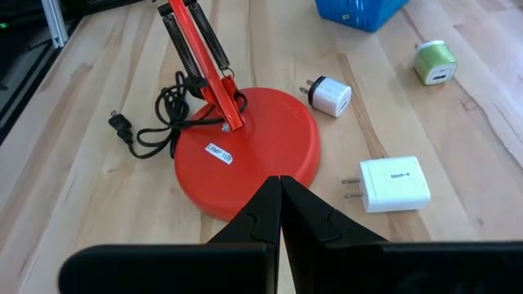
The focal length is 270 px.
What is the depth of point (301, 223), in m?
0.072
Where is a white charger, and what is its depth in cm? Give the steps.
Location: (329, 93)
Endpoints: (310, 87), (348, 104)
Size in the image = √((348 - 310)² + (104 - 87)²) = 42 px
True size ≈ 4.3 cm
Depth = focal length × true size / size in the image = 270 × 4.3 / 42 = 27.6 cm
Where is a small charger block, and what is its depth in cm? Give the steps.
Location: (395, 187)
Endpoints: (392, 157), (397, 210)
Size in the image = √((397 - 392)² + (210 - 157)²) = 53 px
True size ≈ 4.2 cm
Depth = focal length × true size / size in the image = 270 × 4.2 / 53 = 21.4 cm
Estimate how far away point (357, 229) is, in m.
0.064
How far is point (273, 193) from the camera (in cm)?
8.7
